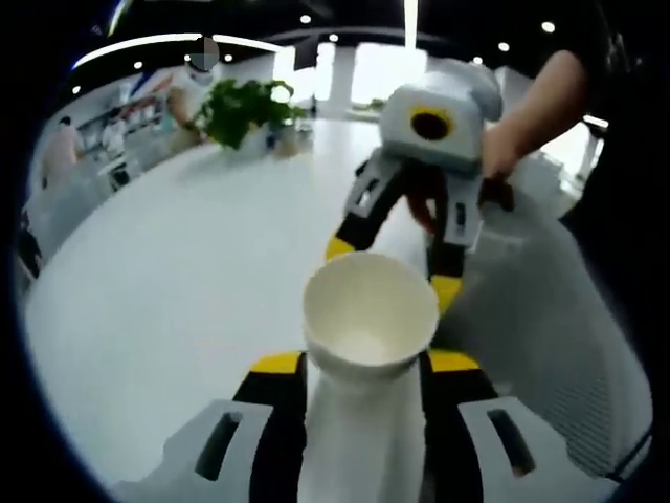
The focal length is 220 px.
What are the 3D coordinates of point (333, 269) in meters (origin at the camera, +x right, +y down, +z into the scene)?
(-0.014, 0.007, 0.128)

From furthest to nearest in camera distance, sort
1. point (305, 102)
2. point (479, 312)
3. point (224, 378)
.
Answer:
point (305, 102), point (479, 312), point (224, 378)

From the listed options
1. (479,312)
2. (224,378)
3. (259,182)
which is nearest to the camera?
(224,378)

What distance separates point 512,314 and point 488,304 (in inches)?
1.63

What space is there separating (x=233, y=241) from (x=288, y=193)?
18.3 cm

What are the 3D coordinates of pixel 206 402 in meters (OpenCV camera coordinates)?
(-0.138, 0.133, 0.136)

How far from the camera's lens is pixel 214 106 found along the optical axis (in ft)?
1.482

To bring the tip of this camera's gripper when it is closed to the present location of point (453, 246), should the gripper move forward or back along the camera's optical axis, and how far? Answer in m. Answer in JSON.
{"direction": "forward", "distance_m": 0.022}

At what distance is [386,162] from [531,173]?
5.213 feet

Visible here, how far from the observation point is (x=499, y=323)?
23.3 cm

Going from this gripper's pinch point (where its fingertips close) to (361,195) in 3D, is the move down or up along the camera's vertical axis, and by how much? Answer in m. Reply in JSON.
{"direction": "up", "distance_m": 0.098}

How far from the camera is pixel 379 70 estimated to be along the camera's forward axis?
3578mm

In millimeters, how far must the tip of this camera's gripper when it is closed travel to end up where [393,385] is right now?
95

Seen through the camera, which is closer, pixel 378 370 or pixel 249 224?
pixel 378 370

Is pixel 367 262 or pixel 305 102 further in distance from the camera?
pixel 305 102

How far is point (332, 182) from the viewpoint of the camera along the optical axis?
50.7 cm

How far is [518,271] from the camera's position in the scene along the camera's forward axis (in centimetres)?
31.7

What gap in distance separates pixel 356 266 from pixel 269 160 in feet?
2.145

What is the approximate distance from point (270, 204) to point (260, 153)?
403 millimetres

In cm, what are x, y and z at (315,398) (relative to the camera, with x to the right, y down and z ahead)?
(-3.7, 12.3, 16.4)

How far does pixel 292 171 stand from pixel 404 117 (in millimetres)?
505

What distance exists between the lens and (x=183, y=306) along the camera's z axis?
0.684 ft

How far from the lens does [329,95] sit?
403.4 centimetres

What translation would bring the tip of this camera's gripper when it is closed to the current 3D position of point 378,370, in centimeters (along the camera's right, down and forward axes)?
(1.2, 0.1, -3.2)

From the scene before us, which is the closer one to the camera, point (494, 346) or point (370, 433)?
point (370, 433)

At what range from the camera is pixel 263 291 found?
0.247 m

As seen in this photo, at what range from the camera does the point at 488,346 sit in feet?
0.680
